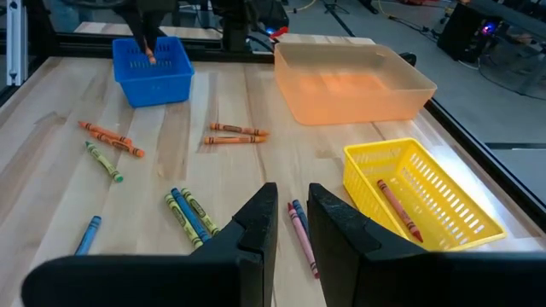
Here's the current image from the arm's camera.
Is the green crayon seen at (x=116, y=176) at a distance of less than 20 in from the tips of the gripper fingers? Return JSON. Answer: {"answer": true}
What left/right and up/down correction puts the yellow slotted plastic bin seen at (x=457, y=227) dead ahead of the jaws, in inches? Return JSON. Use signs: + is left and down. Answer: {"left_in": -8.0, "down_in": 5.3}
How far left or right of the fingertips is the red crayon seen at (x=381, y=184), in inches? Return JSON. Use signs: + is left. Answer: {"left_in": -5.4}
how far ahead along the gripper direction is the red crayon seen at (x=381, y=184)
Use inches. Return JSON. Answer: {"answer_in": 9.3}
What's the remaining forward stroke to the yellow slotted plastic bin, in inches? Return JSON. Answer: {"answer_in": 6.7}
